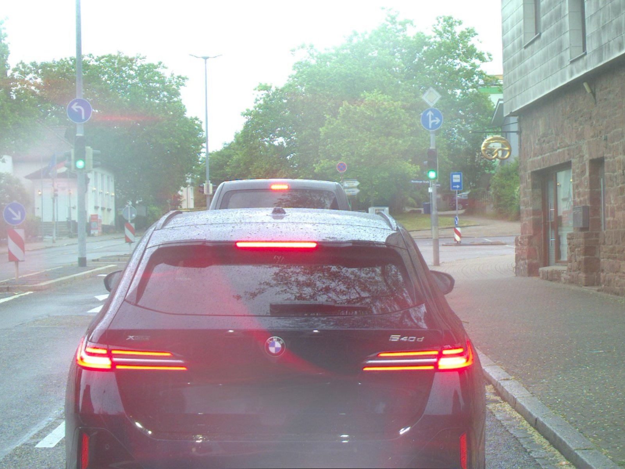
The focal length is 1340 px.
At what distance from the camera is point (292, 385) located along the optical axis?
5.31 meters

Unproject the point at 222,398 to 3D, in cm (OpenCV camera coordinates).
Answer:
(-36, 65, 532)

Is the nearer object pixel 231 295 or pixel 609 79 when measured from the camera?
pixel 231 295

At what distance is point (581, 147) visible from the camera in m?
22.8

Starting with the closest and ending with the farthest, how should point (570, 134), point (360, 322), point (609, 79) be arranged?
point (360, 322) → point (609, 79) → point (570, 134)

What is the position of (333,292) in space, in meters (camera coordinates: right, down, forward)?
(0.08, 0.23, 5.32)

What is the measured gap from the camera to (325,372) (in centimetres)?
530

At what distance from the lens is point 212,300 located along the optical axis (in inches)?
208

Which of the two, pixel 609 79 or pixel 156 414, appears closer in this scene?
pixel 156 414

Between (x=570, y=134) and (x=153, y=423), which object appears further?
(x=570, y=134)

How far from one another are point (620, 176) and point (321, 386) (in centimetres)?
1578

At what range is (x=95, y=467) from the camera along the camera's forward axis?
17.5ft

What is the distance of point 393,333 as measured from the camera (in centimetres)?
531

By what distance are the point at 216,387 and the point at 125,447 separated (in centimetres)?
51

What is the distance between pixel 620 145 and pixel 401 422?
51.2 feet

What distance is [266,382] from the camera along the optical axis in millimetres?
5267

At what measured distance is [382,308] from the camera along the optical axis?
5.33m

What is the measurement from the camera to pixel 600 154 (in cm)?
2150

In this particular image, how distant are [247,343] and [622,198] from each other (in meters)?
15.7

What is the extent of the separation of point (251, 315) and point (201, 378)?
12.4 inches

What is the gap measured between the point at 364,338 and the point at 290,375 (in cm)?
33

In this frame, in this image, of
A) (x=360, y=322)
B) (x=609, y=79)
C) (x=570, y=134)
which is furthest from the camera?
(x=570, y=134)

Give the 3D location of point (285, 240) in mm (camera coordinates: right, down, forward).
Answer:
(-108, 24, 5327)
